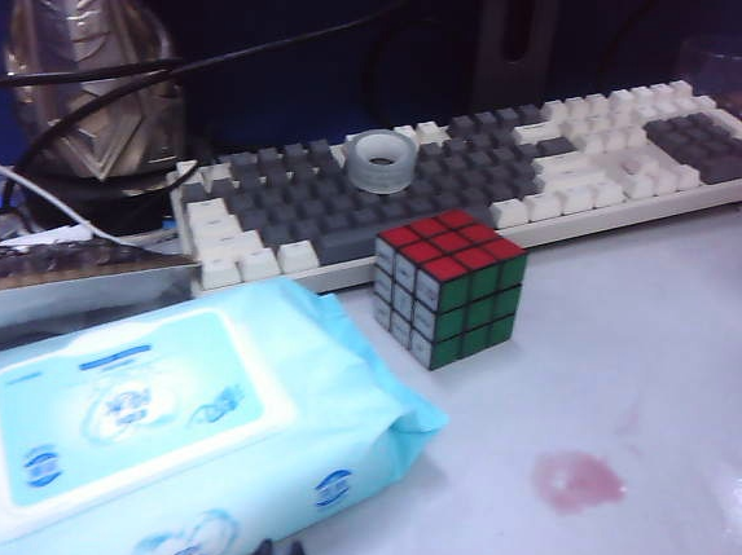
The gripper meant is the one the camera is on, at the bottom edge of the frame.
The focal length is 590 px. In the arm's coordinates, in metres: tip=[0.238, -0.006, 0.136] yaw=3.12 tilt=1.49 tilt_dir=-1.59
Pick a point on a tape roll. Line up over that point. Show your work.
Tape roll: pixel (381, 161)
Going straight down, the gripper lands: below the picture
Offset right in the picture ~ 0.033 m
Offset up in the picture ~ 0.346 m
Picture right, in the arm's axes = (cos(yaw), sin(yaw)) = (cos(3.12), sin(3.12)) = (-1.000, 0.022)
Picture up, in the arm's axes = (-sin(yaw), cos(yaw)) = (-0.022, -1.000)
Move = offset right * picture right + offset up * picture up = 0.033 * (-1.000, 0.022) + 0.346 * (-0.022, -1.000) = (-0.041, -0.345) m
Target = tip + move = (0.238, -0.006) + (-0.041, -0.345) = (0.197, -0.351) m
Length of the move = sqrt((-0.041)**2 + (-0.345)**2) = 0.347 m
Lined up to begin with (within 0.02 m)? 0.347 >= 0.02, so no
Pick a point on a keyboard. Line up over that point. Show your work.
Keyboard: pixel (576, 167)
Going straight down, the gripper lands: below the picture
Offset right in the picture ~ 0.171 m
Offset up in the picture ~ 0.347 m
Picture right, in the arm's axes = (cos(yaw), sin(yaw)) = (cos(3.12), sin(3.12)) = (-1.000, 0.022)
Picture up, in the arm's axes = (-sin(yaw), cos(yaw)) = (-0.022, -1.000)
Move = offset right * picture right + offset up * picture up = 0.171 * (-1.000, 0.022) + 0.347 * (-0.022, -1.000) = (-0.179, -0.343) m
Target = tip + move = (0.238, -0.006) + (-0.179, -0.343) = (0.059, -0.349) m
Length of the move = sqrt((-0.179)**2 + (-0.343)**2) = 0.387 m
Lined up to begin with (within 0.02 m)? 0.387 >= 0.02, so no
